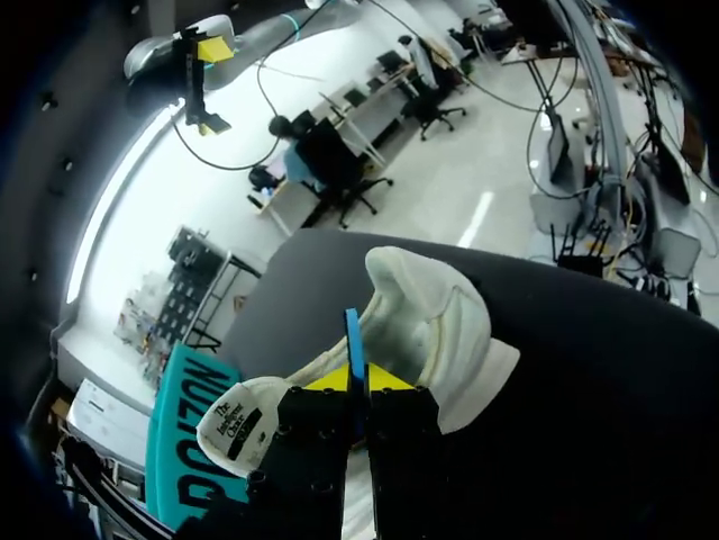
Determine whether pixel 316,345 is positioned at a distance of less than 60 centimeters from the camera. yep
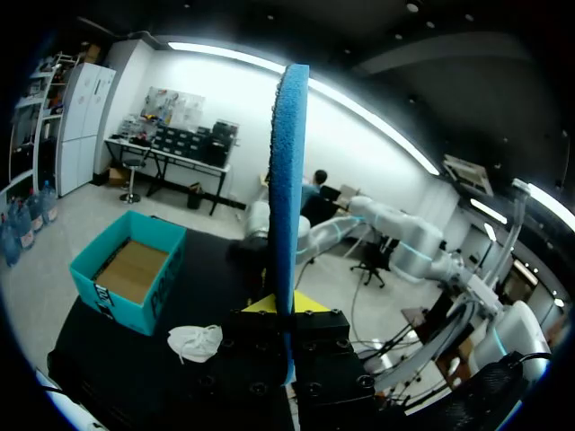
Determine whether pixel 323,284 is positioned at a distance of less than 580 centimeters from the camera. yep
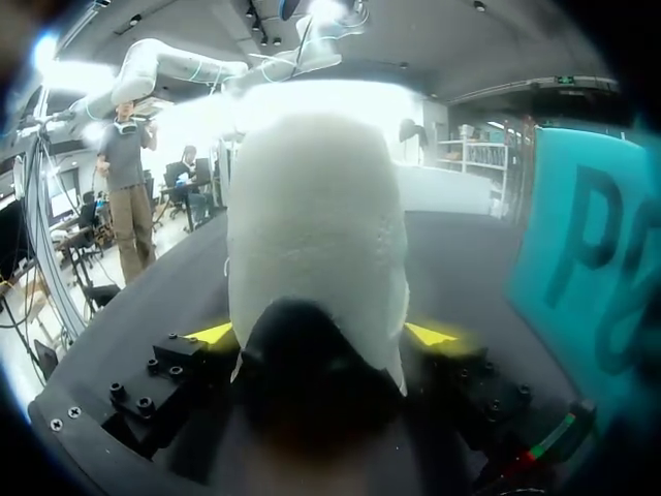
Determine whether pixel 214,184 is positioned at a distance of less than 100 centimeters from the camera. nope
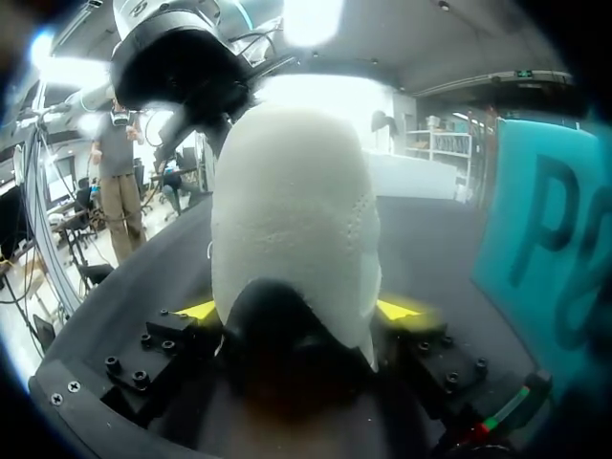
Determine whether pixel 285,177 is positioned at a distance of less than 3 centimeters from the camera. nope
